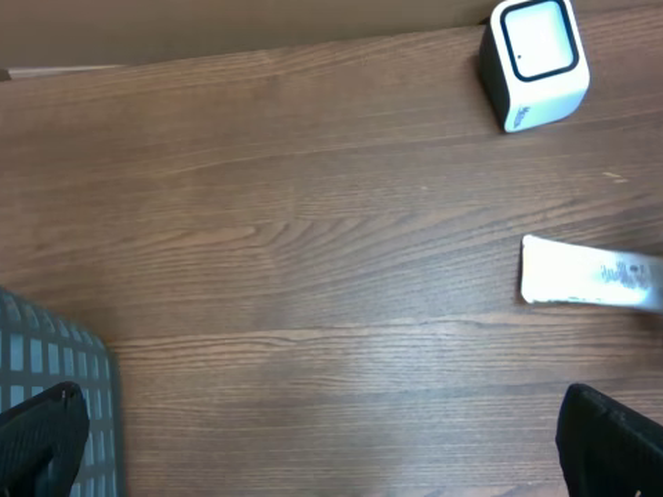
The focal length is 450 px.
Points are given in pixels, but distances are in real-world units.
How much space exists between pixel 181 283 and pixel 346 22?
1.293 feet

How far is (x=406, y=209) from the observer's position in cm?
52.0

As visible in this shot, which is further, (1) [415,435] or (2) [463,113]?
(2) [463,113]

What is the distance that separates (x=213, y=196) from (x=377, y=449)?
0.337 meters

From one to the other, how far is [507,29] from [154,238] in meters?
0.461

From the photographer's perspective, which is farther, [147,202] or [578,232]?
[147,202]

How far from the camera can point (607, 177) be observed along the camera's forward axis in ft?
1.696

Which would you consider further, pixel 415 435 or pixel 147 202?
pixel 147 202

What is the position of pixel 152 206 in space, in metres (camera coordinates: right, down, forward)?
(-0.219, -0.051, 0.541)

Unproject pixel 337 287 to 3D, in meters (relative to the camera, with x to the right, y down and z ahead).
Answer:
(0.006, 0.043, 0.496)

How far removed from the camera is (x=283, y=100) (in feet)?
1.892

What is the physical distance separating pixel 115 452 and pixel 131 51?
533 mm

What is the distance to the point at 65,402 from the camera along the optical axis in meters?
0.085

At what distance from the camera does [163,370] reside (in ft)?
1.572

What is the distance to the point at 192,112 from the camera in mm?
580

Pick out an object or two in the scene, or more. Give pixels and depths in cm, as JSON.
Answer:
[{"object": "scanner", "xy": [537, 62], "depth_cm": 48.8}, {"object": "tube", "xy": [590, 274], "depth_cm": 47.9}]

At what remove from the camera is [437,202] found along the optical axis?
520mm

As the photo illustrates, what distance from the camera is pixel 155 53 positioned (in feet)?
2.094
